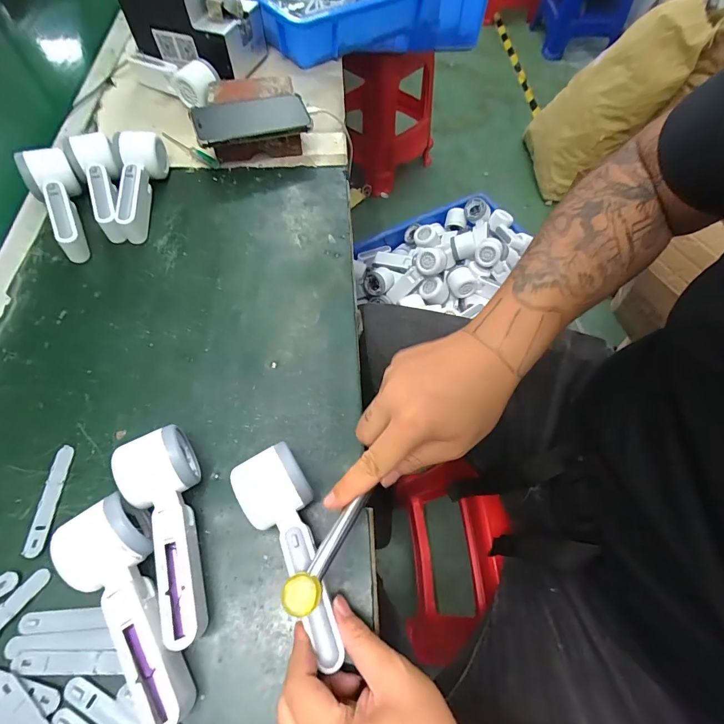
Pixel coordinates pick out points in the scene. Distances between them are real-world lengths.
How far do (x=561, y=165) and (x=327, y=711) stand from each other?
1862 millimetres

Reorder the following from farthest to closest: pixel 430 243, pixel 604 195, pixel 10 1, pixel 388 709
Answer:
pixel 10 1, pixel 430 243, pixel 604 195, pixel 388 709

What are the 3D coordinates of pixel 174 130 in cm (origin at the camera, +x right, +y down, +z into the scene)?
(-29.4, -36.3, 61.3)

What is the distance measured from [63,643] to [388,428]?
30.8 centimetres

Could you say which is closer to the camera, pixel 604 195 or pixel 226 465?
pixel 604 195

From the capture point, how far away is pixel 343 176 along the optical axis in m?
0.582

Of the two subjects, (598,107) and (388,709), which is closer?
(388,709)

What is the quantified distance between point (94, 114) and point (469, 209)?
2.705ft

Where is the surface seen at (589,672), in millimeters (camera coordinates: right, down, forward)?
(200, 272, 342)

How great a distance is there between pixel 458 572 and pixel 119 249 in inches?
40.33

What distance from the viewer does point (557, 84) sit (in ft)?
7.224

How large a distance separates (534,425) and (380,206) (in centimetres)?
140.9

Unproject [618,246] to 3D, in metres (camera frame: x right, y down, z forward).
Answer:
(0.202, -0.091, 0.307)

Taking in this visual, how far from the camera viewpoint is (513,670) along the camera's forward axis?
356 millimetres

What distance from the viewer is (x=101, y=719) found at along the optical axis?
28.6 centimetres

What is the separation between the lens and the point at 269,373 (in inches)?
16.72

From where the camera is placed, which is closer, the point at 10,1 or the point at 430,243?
the point at 430,243

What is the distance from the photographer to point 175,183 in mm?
564

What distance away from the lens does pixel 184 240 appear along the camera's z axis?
51.0 cm

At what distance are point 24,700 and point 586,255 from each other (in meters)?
0.536

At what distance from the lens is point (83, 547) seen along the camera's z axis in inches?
11.77

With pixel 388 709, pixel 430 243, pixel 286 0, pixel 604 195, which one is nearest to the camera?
pixel 388 709

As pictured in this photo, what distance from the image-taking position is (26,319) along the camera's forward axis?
44.0cm
